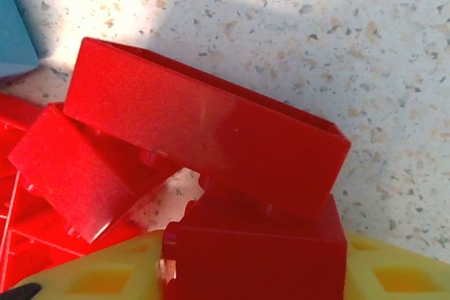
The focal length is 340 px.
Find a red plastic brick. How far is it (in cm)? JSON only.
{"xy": [255, 145], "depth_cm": 7.2}
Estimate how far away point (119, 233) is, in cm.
10.6
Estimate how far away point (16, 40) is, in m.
0.10
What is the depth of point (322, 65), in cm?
9.8
